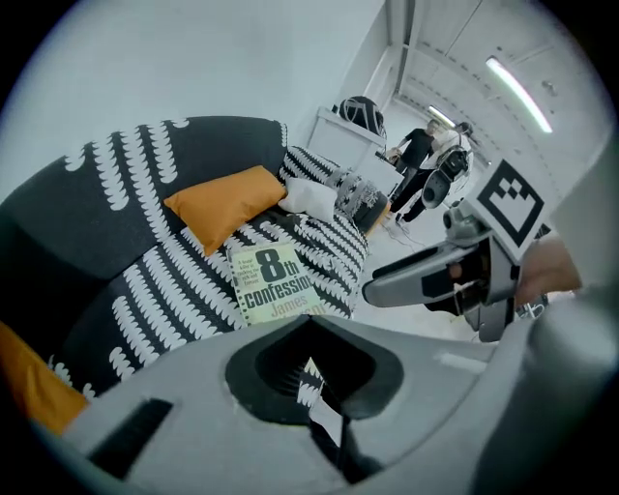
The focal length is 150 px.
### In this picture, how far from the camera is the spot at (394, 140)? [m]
It's 3.133 metres away.

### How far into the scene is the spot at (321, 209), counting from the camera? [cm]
It's 54.7 centimetres away.

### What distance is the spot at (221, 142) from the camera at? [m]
0.358 metres from the camera.

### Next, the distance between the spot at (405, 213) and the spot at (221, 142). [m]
My estimate is 2.572 metres.

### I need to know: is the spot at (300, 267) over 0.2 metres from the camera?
Yes

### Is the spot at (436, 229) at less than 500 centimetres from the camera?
Yes

